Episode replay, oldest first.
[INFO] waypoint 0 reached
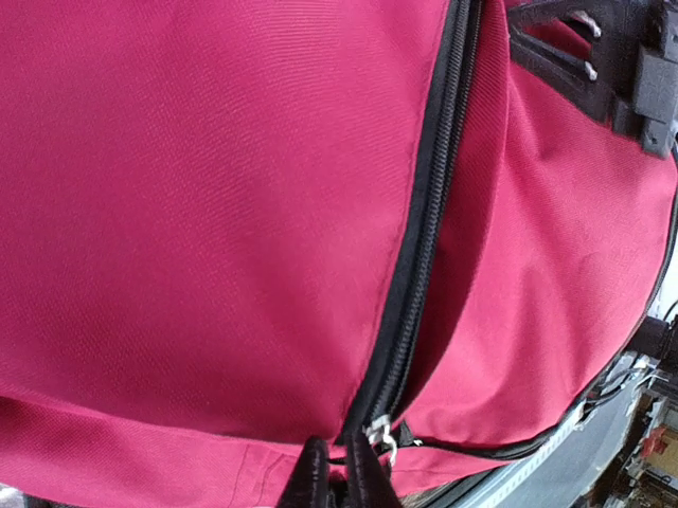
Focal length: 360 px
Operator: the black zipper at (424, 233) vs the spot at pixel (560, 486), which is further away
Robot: the spot at pixel (560, 486)
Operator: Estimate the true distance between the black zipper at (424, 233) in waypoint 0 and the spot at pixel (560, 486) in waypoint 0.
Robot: 61.0 cm
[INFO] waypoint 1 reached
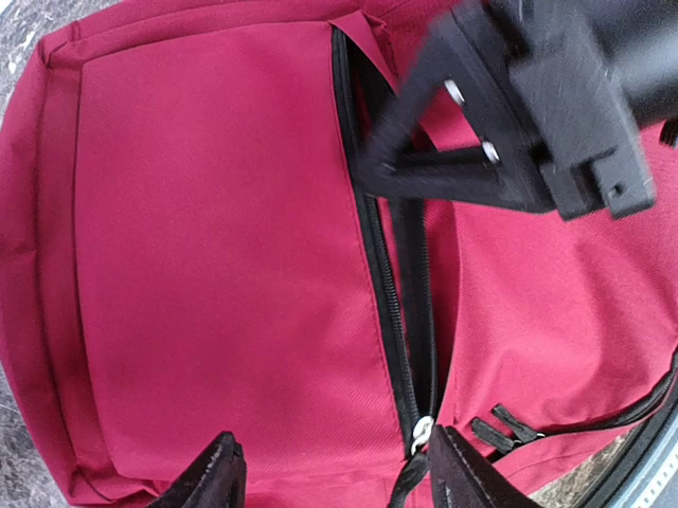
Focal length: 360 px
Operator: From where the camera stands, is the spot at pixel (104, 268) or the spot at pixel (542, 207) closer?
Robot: the spot at pixel (542, 207)
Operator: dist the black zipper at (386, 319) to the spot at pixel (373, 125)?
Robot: 9.0 cm
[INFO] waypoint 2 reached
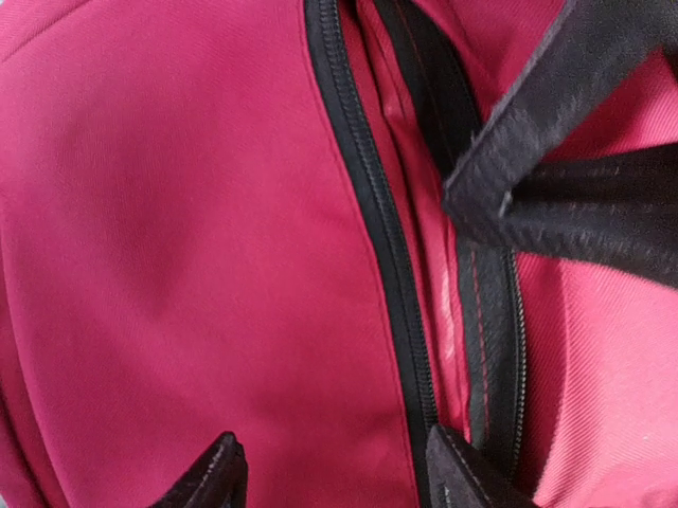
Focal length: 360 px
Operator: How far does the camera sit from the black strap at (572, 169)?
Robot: 6.8 cm
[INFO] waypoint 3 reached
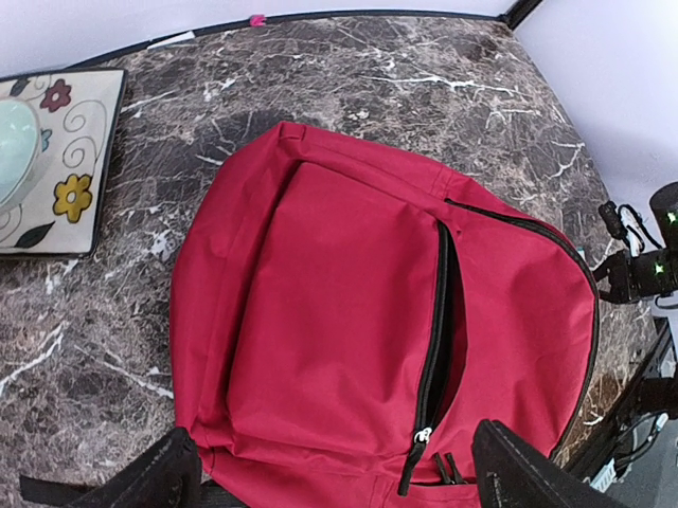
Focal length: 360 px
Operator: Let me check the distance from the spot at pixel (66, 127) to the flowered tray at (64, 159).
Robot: 3.8 cm
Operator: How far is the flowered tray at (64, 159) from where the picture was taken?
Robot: 28.0 cm
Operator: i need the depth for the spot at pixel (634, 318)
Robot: 48.1 cm
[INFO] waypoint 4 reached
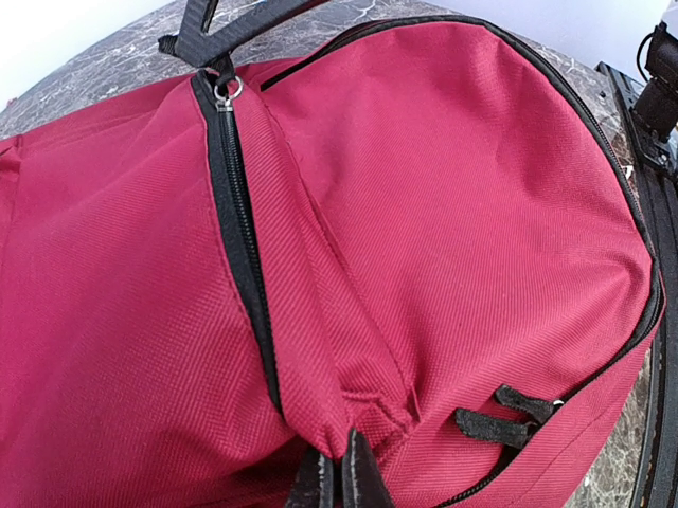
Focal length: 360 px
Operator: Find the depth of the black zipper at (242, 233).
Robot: 10.2 cm
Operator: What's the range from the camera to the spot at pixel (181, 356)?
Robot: 9.1 cm
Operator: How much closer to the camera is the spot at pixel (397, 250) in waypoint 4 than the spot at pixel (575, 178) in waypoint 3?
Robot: 35.9 cm
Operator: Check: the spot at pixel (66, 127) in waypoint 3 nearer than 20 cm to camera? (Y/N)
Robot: N
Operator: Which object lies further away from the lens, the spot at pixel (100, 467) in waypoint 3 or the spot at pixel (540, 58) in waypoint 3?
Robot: the spot at pixel (540, 58) in waypoint 3
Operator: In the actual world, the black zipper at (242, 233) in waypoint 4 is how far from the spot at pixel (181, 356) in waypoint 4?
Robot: 3.9 cm
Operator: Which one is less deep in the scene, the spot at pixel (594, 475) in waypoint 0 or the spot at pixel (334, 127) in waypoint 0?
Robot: the spot at pixel (334, 127) in waypoint 0
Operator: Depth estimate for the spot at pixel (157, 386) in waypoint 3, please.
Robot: 27.3 cm
